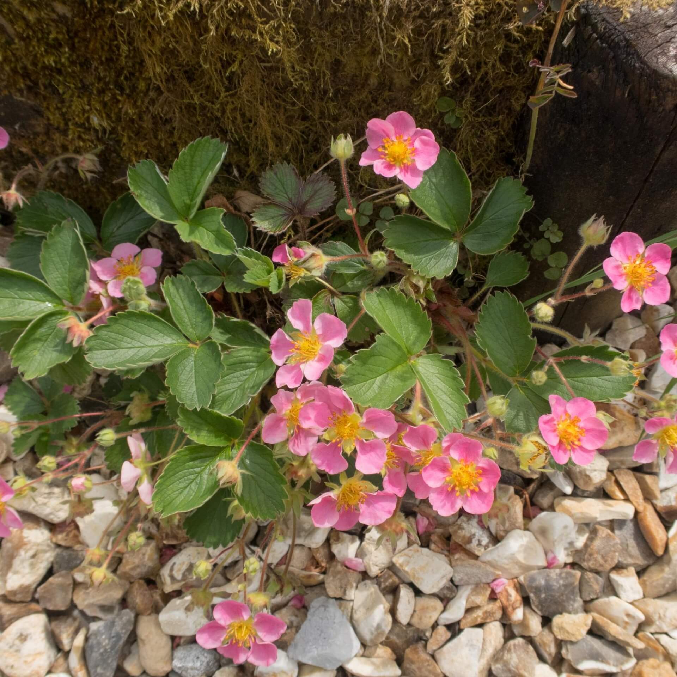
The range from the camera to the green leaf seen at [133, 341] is 25.4 cm.
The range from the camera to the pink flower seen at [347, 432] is 23.6 cm.
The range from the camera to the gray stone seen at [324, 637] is 29.8 cm.
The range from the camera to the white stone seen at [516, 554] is 30.6 cm.
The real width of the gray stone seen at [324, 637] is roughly 2.6 cm.
